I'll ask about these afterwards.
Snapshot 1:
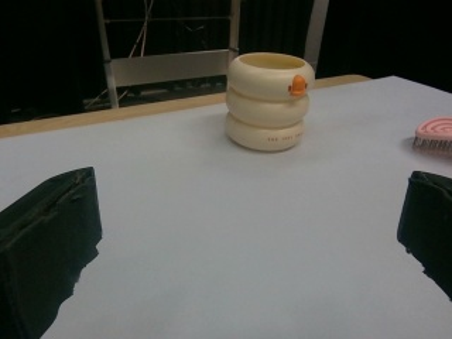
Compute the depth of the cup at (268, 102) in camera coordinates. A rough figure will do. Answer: 34 cm
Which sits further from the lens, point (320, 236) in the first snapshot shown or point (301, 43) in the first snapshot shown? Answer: point (301, 43) in the first snapshot shown
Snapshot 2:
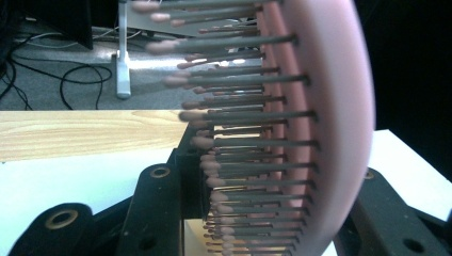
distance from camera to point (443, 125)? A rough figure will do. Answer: 94 cm
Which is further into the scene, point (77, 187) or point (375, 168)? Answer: point (375, 168)
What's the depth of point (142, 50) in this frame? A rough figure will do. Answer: 167 cm
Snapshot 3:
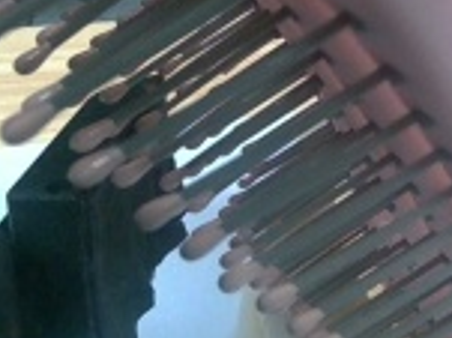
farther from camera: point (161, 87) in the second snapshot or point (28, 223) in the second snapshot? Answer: point (161, 87) in the second snapshot
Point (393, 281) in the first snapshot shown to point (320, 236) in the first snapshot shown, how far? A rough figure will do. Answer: 6 cm
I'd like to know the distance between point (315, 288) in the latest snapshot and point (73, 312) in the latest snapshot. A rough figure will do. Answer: 3 cm
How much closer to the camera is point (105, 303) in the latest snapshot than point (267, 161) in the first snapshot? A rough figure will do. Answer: 28 cm
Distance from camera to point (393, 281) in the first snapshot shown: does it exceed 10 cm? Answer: yes
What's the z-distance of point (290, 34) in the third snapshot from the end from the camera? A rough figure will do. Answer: 209 cm
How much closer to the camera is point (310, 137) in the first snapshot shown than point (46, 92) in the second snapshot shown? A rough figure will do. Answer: 71 cm
